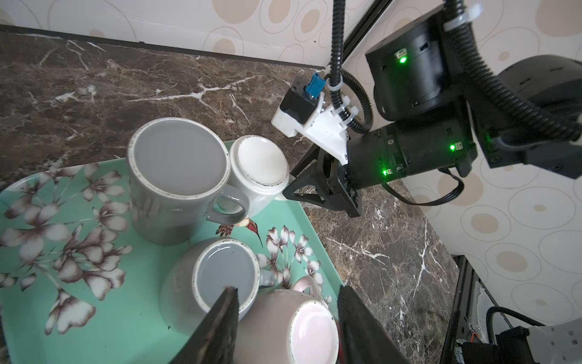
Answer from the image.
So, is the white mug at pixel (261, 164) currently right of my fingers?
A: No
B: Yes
A
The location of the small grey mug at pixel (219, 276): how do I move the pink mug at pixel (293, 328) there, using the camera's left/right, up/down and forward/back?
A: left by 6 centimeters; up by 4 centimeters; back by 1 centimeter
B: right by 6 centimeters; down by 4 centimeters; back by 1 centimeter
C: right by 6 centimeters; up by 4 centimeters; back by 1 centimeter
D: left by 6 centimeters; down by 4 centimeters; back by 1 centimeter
A
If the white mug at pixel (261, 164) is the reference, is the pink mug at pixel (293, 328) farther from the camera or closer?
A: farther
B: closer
B
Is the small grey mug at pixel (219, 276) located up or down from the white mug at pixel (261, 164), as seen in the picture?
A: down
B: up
A
